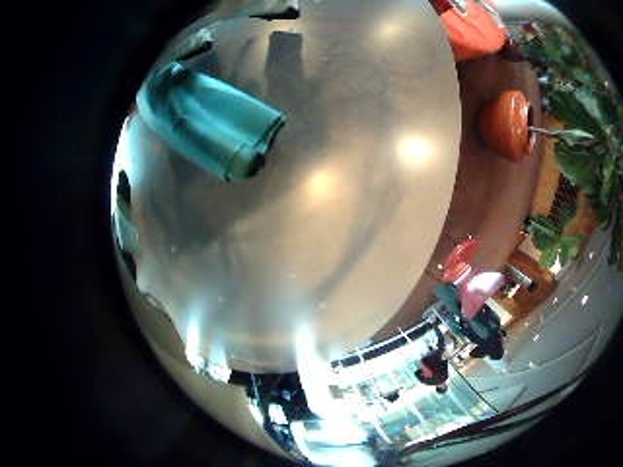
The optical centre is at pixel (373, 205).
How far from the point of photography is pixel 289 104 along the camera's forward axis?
0.052m

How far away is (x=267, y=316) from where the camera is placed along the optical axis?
0.087 meters

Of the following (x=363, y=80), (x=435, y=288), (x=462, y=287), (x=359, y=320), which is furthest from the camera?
(x=435, y=288)

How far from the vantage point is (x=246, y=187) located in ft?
0.187

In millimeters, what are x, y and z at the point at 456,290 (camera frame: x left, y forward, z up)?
(-1252, 1823, -1290)

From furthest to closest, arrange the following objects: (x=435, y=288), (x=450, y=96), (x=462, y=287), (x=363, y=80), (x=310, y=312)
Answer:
(x=435, y=288) > (x=462, y=287) > (x=310, y=312) > (x=450, y=96) > (x=363, y=80)

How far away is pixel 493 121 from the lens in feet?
2.848

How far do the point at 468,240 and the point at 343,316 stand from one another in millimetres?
1195

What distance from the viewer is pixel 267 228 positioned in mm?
69

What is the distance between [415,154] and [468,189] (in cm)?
163.4

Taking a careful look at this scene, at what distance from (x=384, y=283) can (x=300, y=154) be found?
0.396 ft

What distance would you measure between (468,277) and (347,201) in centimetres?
151.9

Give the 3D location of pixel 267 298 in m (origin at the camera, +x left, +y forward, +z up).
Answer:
(0.080, 0.082, -0.070)

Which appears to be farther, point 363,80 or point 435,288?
point 435,288

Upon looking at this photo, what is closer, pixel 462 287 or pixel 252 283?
pixel 252 283

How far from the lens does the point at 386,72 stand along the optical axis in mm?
62

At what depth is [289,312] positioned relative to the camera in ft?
0.308

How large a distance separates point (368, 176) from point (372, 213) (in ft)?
0.078

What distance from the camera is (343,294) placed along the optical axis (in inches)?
4.28

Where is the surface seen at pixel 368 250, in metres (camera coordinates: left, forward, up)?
(0.003, 0.101, -0.032)

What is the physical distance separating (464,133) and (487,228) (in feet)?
5.588

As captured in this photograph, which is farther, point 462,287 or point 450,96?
point 462,287

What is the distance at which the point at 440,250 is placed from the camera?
1.571 metres
